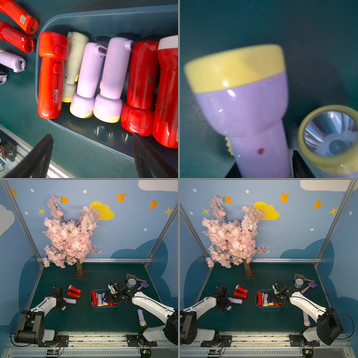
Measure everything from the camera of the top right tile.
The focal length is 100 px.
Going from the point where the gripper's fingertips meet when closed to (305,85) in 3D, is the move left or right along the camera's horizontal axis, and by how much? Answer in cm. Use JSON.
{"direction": "right", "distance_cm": 3.1}

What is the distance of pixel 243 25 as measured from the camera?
2.71 inches

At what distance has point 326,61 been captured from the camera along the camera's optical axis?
82 mm

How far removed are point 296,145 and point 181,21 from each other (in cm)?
12.8

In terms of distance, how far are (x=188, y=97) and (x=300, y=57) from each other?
9.0 centimetres

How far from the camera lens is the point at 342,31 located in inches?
3.07

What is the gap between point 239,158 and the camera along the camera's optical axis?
5.8cm

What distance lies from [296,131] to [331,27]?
0.282ft

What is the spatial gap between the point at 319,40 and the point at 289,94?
4.5 cm

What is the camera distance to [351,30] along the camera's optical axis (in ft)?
0.258

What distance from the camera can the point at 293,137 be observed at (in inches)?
3.73

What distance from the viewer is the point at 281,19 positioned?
0.071m

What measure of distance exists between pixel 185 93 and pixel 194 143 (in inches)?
1.67

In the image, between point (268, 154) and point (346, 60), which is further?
point (346, 60)

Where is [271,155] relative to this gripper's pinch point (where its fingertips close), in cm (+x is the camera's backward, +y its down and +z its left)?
(3.5, -1.8, -0.1)

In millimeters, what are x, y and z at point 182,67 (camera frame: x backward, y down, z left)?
(-70, -14, 60)

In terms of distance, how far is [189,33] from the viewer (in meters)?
0.066

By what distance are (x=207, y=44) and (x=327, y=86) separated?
0.324 feet

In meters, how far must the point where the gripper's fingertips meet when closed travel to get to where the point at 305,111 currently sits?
0.048

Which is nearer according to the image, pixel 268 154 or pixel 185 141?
pixel 268 154

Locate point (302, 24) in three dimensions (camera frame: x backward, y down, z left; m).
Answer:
(-0.073, -0.043, -0.024)

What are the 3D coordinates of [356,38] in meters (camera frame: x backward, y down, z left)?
(-0.080, -0.037, -0.070)

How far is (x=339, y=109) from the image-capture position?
7.6 centimetres

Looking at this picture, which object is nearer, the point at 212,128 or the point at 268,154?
the point at 268,154
